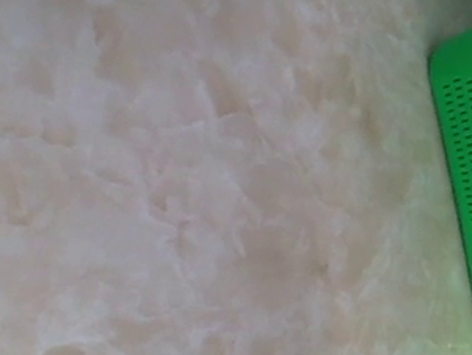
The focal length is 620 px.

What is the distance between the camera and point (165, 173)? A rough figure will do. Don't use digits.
Thirty-six centimetres

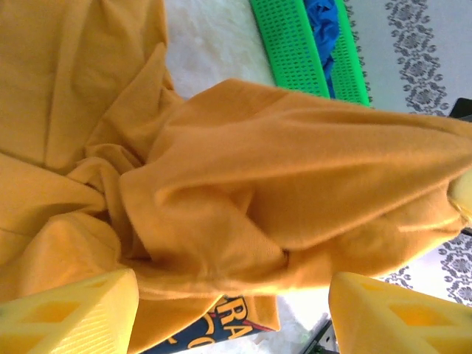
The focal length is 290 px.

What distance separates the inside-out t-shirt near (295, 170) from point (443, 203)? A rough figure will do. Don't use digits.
Six centimetres

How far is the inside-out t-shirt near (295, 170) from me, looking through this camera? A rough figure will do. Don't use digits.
Thirteen centimetres

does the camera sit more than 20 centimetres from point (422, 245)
No

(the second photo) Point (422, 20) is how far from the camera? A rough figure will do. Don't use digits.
Fifty-eight centimetres

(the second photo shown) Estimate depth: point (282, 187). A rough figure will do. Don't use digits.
Fourteen centimetres

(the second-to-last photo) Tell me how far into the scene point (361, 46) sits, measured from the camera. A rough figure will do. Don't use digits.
Fifty-one centimetres

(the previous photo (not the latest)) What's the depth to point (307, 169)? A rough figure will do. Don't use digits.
Forty-five centimetres

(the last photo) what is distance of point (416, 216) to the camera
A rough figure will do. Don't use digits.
Twelve centimetres

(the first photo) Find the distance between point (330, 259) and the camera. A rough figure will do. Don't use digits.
Forty-six centimetres

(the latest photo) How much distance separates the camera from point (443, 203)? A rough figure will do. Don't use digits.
Twelve centimetres

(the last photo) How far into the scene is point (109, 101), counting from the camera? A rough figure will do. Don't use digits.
Twenty-six centimetres

